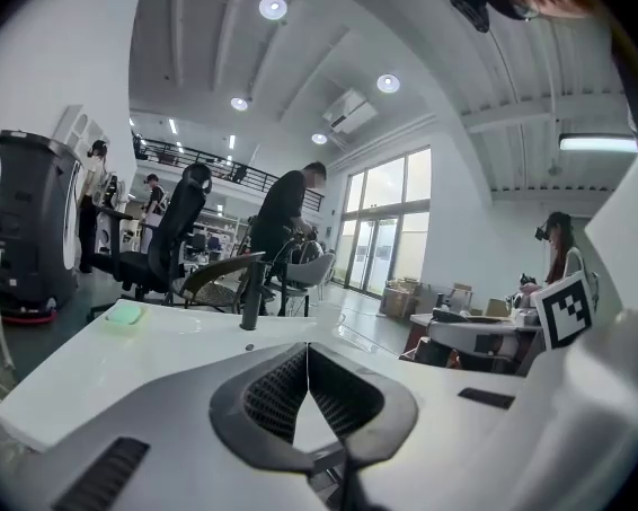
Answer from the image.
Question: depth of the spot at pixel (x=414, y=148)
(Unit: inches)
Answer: 156.7 inches

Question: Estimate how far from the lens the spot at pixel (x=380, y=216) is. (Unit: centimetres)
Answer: 486.6 centimetres

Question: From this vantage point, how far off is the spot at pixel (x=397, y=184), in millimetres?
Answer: 4524 millimetres

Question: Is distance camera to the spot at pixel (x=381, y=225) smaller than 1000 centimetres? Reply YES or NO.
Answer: YES

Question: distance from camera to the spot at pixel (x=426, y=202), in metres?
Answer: 3.704 metres

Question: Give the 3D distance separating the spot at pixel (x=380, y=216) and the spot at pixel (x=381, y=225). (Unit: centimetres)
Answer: 26.7 centimetres

